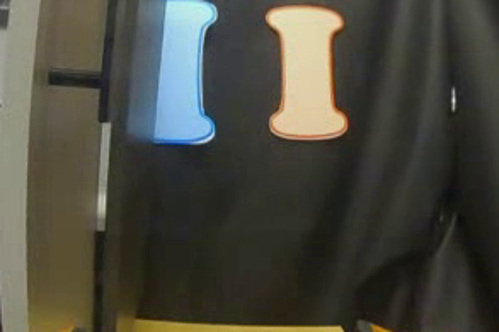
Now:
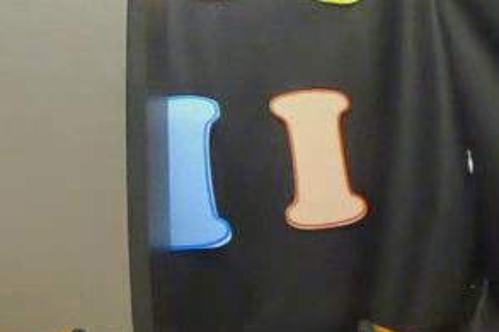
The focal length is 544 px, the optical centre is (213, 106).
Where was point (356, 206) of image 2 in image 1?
[338, 123]
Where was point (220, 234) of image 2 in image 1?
[204, 132]
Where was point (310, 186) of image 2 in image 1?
[296, 98]
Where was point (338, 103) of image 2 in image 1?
[332, 22]
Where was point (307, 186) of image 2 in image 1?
[293, 97]
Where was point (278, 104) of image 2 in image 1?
[274, 16]
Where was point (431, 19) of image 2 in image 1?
out of view
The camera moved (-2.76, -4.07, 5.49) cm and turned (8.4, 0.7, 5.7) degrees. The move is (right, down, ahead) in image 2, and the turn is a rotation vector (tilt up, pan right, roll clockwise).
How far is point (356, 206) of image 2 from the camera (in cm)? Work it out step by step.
Match in image 1: (338, 123)
Lens distortion: too large to triangulate
Depth: about 102.1 cm
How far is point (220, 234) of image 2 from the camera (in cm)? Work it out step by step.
Match in image 1: (204, 132)
Lens distortion: too large to triangulate
Depth: about 88.1 cm
